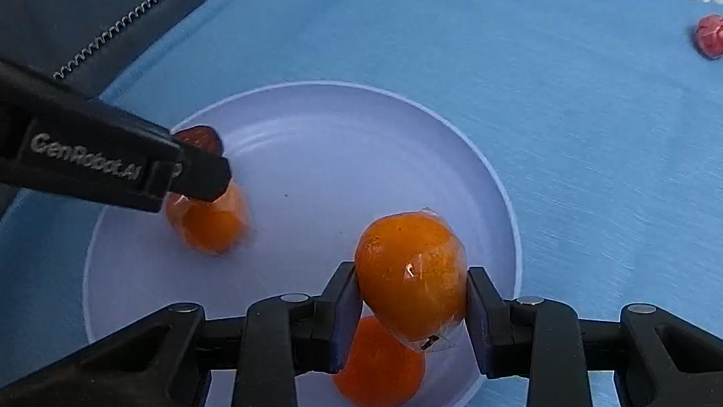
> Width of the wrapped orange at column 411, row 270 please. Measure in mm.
29
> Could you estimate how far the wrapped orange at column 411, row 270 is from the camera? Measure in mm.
125
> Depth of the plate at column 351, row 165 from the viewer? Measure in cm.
25.3
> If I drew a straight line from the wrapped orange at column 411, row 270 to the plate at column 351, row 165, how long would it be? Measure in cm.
13.4
